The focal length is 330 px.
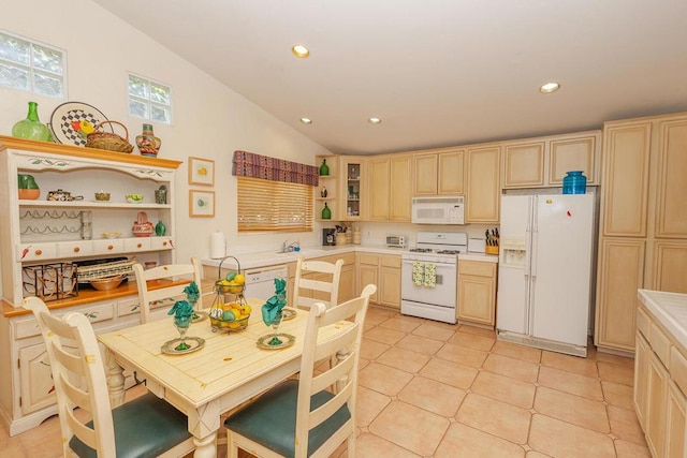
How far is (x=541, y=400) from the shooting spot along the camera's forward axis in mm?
2453

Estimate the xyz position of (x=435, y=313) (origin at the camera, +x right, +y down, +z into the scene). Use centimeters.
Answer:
(117, 108, 414)

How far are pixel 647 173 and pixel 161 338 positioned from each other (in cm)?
407

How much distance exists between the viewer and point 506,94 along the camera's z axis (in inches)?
121

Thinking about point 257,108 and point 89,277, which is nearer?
point 89,277

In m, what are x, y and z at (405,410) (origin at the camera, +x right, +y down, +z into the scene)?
(0.44, 1.29, 2.32)

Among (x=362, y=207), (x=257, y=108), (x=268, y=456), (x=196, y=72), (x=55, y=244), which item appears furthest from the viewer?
(x=362, y=207)

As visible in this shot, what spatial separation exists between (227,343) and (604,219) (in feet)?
11.7

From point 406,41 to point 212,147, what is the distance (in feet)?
7.43

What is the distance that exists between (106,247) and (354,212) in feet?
10.7

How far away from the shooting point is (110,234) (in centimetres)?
274

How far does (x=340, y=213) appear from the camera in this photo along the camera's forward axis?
495 cm

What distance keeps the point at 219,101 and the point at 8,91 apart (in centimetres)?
171

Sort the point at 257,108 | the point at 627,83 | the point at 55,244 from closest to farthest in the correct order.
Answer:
the point at 55,244
the point at 627,83
the point at 257,108

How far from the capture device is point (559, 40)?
2.31 metres

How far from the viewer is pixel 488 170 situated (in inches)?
158

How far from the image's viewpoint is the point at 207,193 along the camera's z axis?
353 cm

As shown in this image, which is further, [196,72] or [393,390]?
[196,72]

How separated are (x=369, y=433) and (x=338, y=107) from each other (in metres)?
3.18

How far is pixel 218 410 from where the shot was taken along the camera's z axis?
1193 millimetres

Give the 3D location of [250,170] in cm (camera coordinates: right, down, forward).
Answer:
(-110, -70, 388)

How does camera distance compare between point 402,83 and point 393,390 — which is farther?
point 402,83

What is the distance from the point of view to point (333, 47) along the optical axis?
273 centimetres
